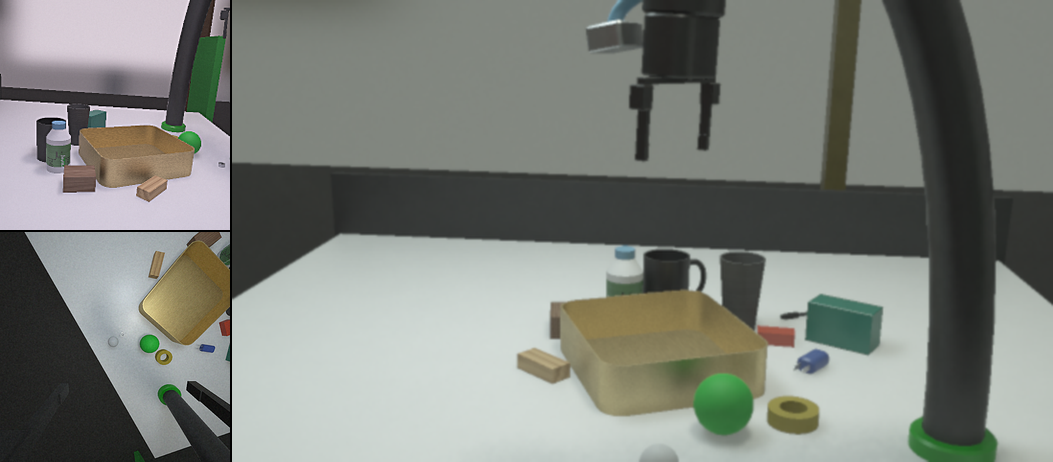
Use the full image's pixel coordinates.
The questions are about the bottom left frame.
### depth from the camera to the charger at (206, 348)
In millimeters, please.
398 millimeters

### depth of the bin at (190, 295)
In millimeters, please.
377 millimeters

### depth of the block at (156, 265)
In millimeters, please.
342 millimeters

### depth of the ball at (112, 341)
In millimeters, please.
377 millimeters

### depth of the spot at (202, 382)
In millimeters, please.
449 millimeters

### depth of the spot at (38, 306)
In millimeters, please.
963 millimeters

